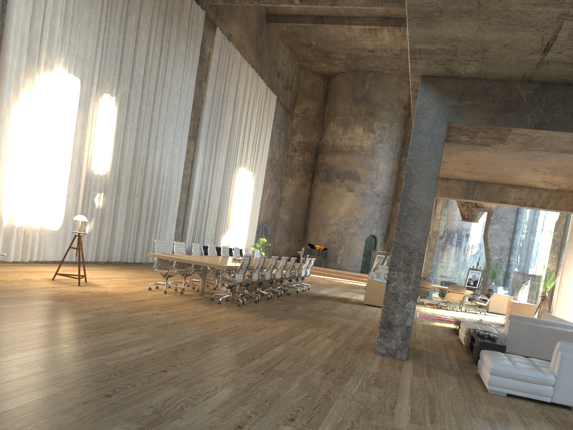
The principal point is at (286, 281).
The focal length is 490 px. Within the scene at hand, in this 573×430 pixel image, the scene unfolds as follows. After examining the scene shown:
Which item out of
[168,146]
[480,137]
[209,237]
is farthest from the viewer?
[209,237]

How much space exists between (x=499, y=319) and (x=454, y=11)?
12421 mm

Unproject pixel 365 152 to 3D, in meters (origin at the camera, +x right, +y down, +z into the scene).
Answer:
(4.46, -7.30, 27.73)

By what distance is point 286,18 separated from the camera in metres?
22.2

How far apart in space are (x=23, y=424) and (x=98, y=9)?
38.9 feet

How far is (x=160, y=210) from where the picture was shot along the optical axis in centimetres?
1604

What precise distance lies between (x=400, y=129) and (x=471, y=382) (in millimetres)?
24819

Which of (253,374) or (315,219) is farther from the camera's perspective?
(315,219)

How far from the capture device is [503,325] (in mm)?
13893

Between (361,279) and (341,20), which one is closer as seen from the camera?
(341,20)

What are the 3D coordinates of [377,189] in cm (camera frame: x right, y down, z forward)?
(519, -525, 2808)

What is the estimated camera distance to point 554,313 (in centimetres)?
1330

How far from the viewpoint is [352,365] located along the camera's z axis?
5.99m

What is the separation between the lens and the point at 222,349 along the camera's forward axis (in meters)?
5.80

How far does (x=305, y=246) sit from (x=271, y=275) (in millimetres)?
18410

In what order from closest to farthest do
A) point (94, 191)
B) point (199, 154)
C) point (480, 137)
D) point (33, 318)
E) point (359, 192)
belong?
point (33, 318) < point (480, 137) < point (94, 191) < point (199, 154) < point (359, 192)

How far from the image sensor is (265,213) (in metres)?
27.0

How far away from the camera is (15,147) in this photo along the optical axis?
1025 cm

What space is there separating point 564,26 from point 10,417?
583 cm

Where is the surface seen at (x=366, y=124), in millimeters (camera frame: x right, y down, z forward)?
(4480, -8813, 27628)

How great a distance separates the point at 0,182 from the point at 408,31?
28.0 feet

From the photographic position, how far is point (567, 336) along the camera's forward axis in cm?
837

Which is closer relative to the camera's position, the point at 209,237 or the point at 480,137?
the point at 480,137
